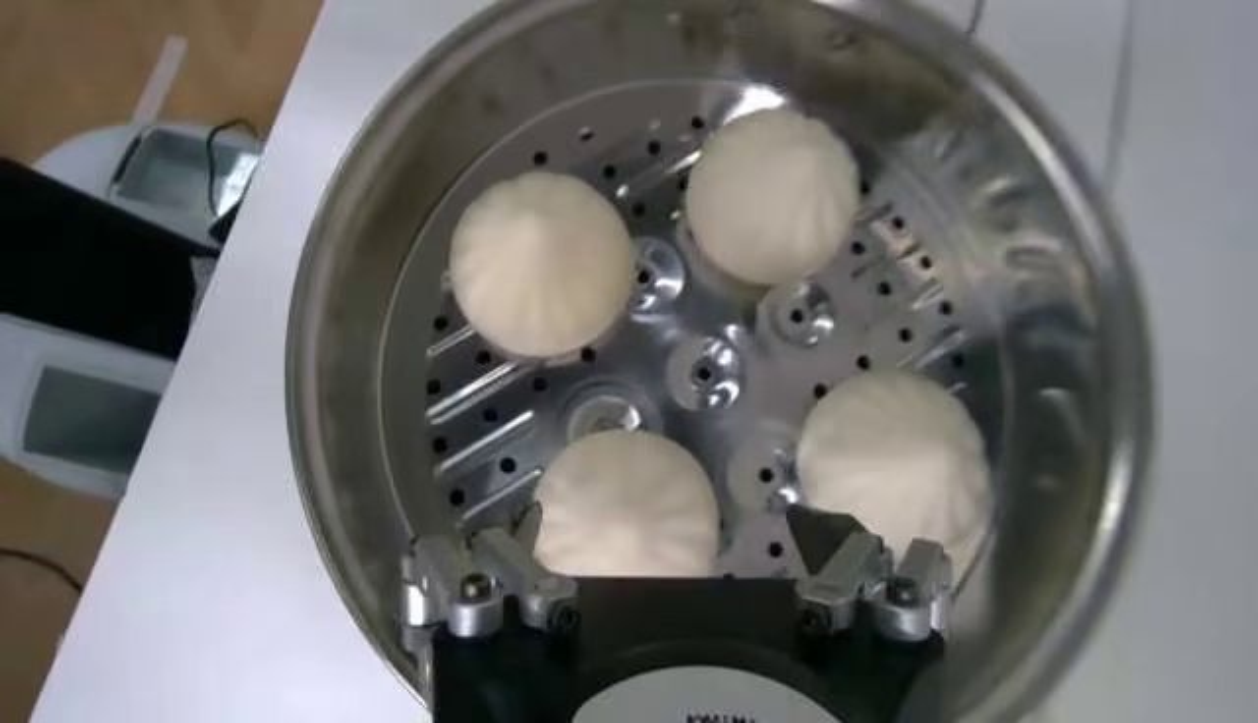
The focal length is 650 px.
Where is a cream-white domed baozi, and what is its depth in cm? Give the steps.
Position in the image: (539, 244)
Endpoints: (458, 305), (622, 223)
Size in pixels = sqrt((622 - 458)^2 + (305 - 223)^2) = 183 px
Physical size: about 7.3 cm
Depth = focal length * physical size / size in pixels = 650 * 7.3 / 183 = 25.9 cm
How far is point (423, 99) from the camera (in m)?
0.230
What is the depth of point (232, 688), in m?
0.387
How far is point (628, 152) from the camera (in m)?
0.302
